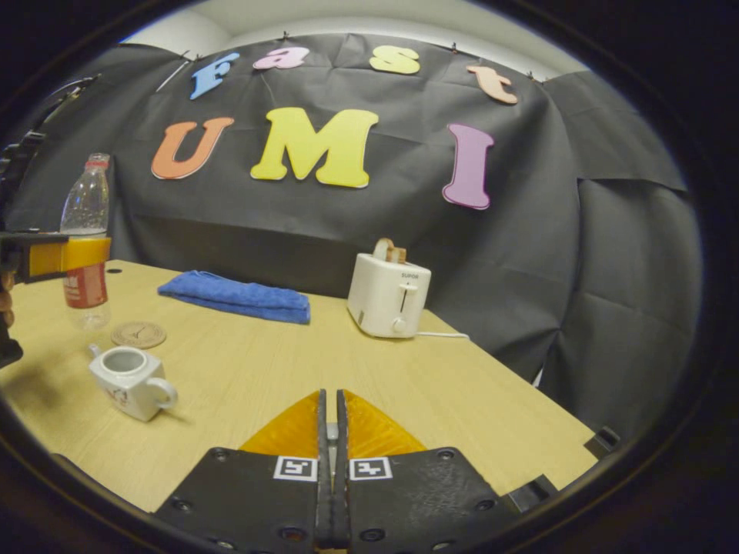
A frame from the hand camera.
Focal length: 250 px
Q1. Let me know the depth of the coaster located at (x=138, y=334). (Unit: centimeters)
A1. 23.9 cm

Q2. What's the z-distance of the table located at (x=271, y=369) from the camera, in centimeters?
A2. 29.1 cm

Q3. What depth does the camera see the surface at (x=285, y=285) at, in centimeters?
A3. 68.4 cm

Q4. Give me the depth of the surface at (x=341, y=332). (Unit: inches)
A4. 18.8 in

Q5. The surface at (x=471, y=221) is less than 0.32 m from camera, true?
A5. no

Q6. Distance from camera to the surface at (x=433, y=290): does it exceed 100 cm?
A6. no

